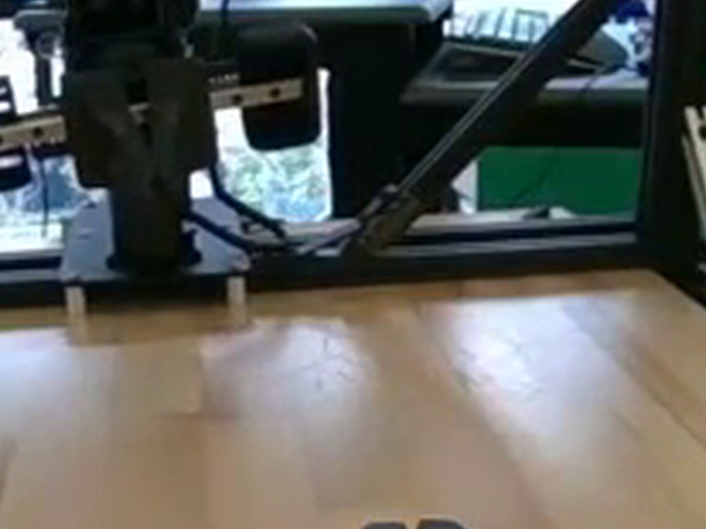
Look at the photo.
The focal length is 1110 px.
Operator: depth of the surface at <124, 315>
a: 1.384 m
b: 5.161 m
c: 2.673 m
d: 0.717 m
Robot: d: 0.717 m
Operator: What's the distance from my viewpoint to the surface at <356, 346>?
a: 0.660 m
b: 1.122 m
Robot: a: 0.660 m
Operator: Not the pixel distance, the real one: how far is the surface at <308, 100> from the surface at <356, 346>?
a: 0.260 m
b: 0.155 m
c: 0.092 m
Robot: b: 0.155 m
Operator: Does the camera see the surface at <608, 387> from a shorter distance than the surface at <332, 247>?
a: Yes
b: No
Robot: a: Yes
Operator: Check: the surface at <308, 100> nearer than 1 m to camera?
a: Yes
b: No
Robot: a: Yes
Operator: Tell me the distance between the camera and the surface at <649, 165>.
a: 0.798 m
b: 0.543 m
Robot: a: 0.798 m
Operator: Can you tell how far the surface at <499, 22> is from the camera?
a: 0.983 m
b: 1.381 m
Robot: b: 1.381 m
